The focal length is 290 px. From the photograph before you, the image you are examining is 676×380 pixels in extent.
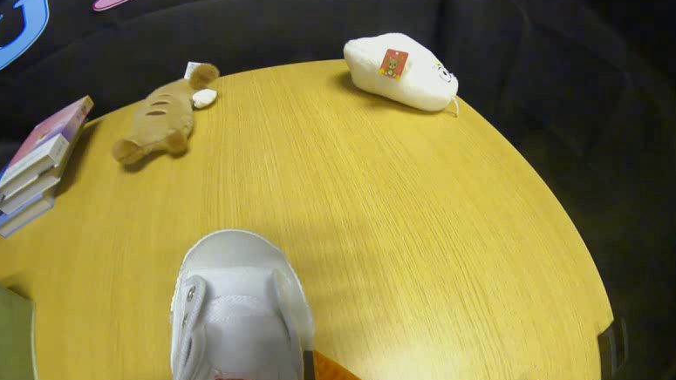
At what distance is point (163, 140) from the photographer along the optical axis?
0.343 metres

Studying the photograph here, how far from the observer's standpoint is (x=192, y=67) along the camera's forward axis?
0.433 metres

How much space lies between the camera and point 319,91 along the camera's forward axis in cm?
47.7

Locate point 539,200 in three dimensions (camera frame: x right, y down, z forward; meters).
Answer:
(0.269, 0.000, 0.314)

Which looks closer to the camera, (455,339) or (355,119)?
(455,339)

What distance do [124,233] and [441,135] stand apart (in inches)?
17.36

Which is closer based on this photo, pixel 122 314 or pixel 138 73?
pixel 122 314

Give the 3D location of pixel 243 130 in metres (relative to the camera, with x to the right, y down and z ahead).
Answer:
(-0.132, -0.104, 0.396)

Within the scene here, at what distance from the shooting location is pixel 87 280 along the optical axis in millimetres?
218

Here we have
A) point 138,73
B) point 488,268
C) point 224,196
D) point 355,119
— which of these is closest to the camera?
point 488,268

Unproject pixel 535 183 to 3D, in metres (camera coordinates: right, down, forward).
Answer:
(0.279, -0.027, 0.337)

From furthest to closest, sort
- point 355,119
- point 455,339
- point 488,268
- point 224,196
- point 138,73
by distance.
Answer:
point 138,73 → point 355,119 → point 224,196 → point 488,268 → point 455,339

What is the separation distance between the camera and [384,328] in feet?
0.667

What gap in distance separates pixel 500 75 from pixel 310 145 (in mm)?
607

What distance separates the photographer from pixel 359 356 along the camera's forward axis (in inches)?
7.30

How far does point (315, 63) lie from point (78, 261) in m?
0.619

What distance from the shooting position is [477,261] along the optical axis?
0.819 ft

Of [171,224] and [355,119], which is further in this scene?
[355,119]

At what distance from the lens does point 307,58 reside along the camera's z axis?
0.644m

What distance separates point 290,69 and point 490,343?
630 millimetres

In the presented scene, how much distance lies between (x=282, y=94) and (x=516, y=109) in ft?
2.005

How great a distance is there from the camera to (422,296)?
22.4 centimetres

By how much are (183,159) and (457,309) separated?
0.386 metres
